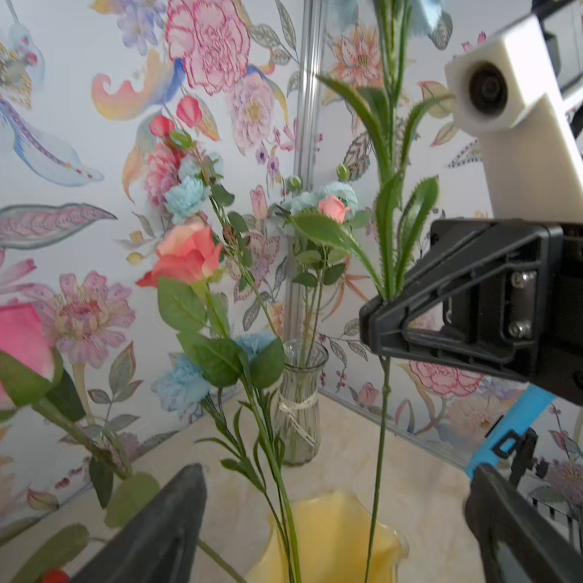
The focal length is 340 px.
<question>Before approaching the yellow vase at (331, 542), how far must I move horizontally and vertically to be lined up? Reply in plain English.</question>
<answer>0.7 cm left and 28.1 cm down in the end effector's frame.</answer>
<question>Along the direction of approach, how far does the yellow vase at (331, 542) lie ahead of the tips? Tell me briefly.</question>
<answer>Approximately 13.8 cm.</answer>
